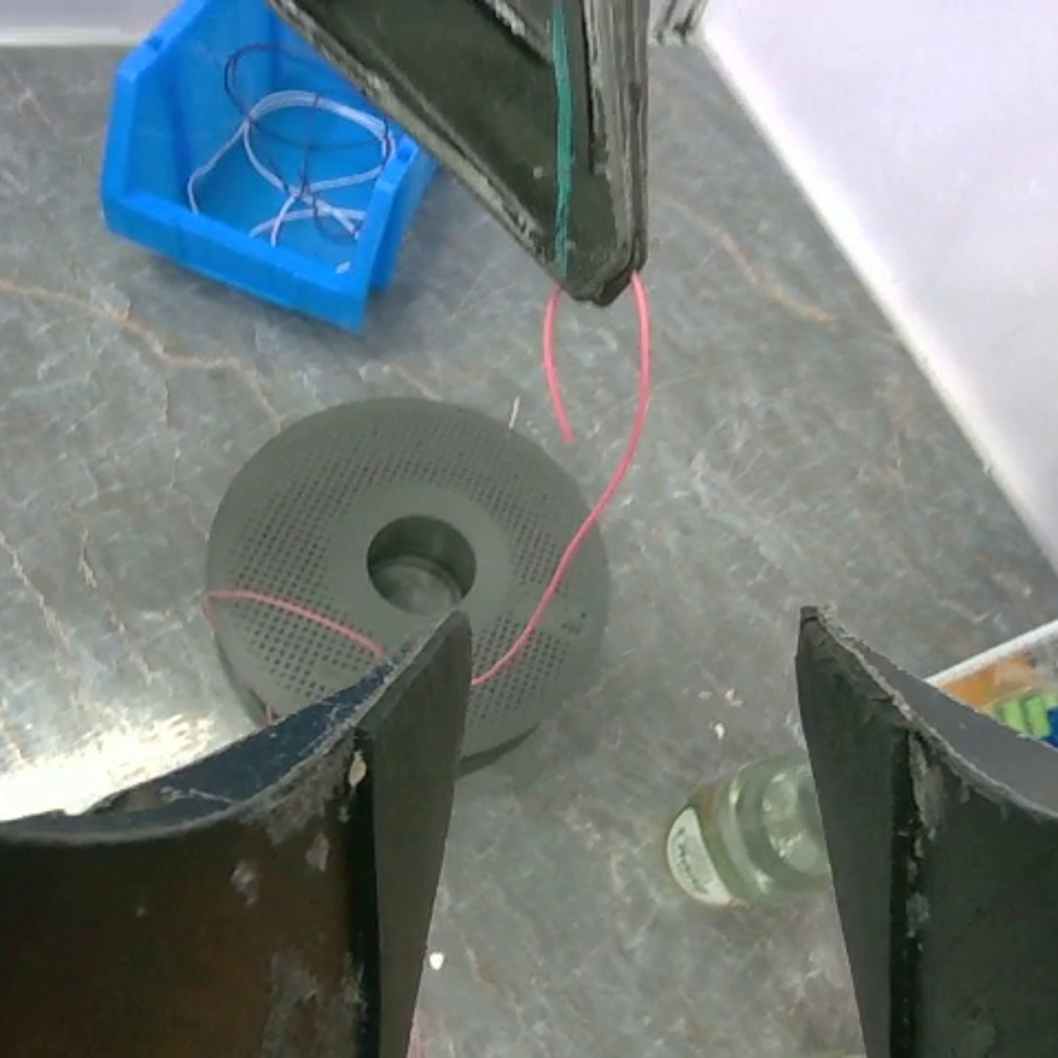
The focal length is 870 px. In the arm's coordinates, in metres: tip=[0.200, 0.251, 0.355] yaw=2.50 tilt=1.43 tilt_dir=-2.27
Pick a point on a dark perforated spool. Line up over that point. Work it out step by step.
Dark perforated spool: pixel (362, 468)
Where the gripper would land: (394, 899)
Error right in the image: about -0.050 m
Error up in the image: about 0.197 m
Image right, in the arm's axes = (cos(yaw), sin(yaw)) = (cos(2.50), sin(2.50)) = (-0.801, 0.598)
Image up, in the arm's axes = (-sin(yaw), cos(yaw)) = (-0.598, -0.801)
Move = error right * image right + error up * image up = -0.050 * (-0.801, 0.598) + 0.197 * (-0.598, -0.801) = (-0.078, -0.188) m
New position = tip + move = (0.200, 0.251) + (-0.078, -0.188) = (0.122, 0.063) m
Distance to move = sqrt((-0.078)^2 + (-0.188)^2) = 0.204 m
Lined up already (within 0.02 m)? 0.204 >= 0.02, so no
